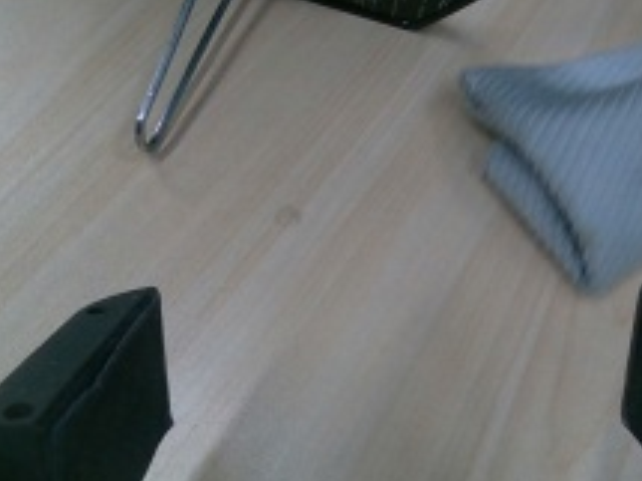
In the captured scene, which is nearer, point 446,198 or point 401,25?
point 446,198

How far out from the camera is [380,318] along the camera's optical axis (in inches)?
5.91

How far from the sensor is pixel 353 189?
16.9cm

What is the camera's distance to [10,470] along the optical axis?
6.3cm

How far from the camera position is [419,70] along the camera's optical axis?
194 millimetres

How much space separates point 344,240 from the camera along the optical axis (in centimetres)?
16.1

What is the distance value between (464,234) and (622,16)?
4.26 inches

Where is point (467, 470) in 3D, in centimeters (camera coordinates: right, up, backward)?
(3.1, -4.8, -13.2)

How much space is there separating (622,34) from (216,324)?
161 millimetres

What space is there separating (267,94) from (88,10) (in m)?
0.061

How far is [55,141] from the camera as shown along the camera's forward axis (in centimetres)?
17.0

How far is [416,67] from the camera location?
19.5cm

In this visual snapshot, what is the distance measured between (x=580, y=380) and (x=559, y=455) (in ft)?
0.062

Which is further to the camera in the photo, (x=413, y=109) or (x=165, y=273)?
(x=413, y=109)

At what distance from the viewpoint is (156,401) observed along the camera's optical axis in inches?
3.69

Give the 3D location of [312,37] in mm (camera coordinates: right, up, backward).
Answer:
(-3, 60, -198)

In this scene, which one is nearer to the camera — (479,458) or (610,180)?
(479,458)

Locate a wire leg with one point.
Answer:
(177, 46)
